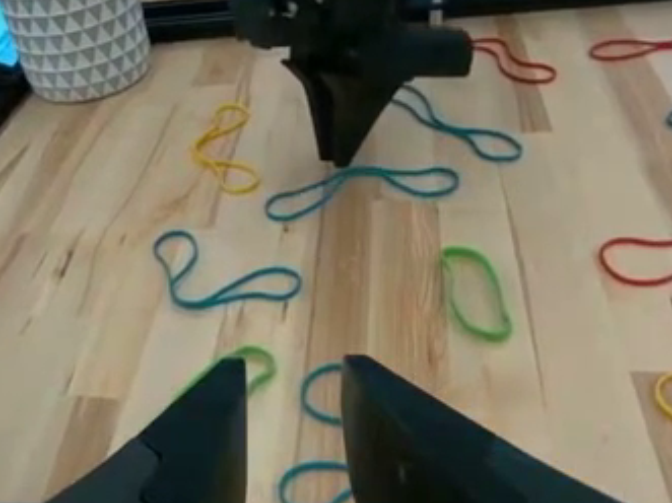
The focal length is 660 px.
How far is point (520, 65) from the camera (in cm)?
57.3
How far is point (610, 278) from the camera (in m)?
0.378
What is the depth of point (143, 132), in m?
0.588
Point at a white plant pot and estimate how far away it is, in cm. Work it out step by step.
Pixel: (70, 5)
Endpoints: (14, 43), (140, 12)
Size in pixels = sqrt((140 - 14)^2 + (43 - 12)^2) = 130 px
True size: about 12.4 cm
Distance from the camera = focal length * true size / size in pixels = 660 * 12.4 / 130 = 63.0 cm
